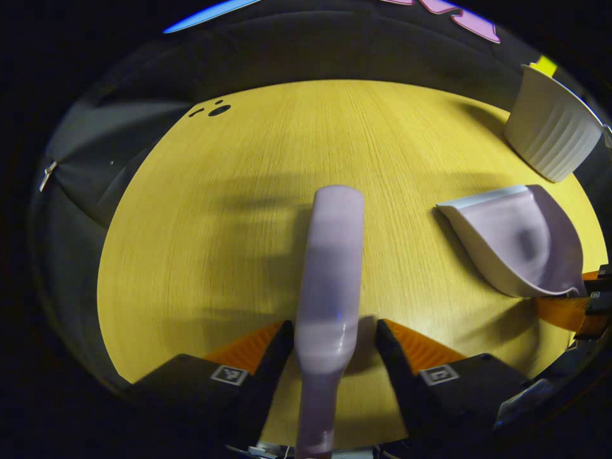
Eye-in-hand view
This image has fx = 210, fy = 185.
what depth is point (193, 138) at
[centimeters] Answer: Roughly 29.0 cm
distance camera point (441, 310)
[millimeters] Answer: Roughly 128 mm
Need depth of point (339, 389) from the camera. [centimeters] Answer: Roughly 11.1 cm
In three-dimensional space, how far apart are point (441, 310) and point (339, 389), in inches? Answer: Roughly 4.4 in
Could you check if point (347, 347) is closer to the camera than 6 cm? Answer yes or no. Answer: No
